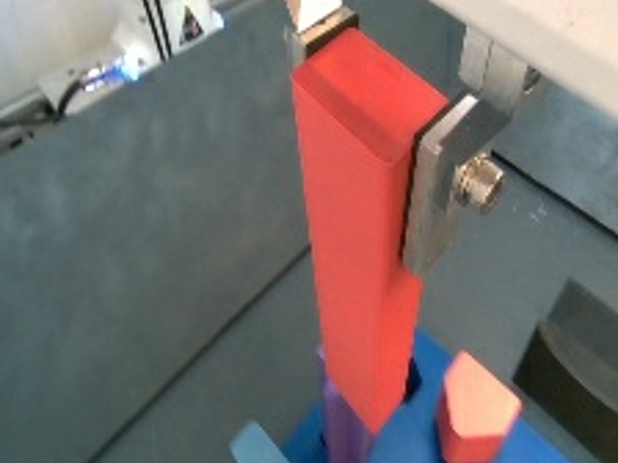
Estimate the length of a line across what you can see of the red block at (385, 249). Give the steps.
Actual size ≈ 14.3 cm
Endpoints: (361, 35), (402, 394)
Apparent size = sqrt((402 - 361)^2 + (394 - 35)^2) = 361 px
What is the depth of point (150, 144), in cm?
42.4
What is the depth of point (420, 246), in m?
0.128
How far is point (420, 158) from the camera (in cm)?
11.1
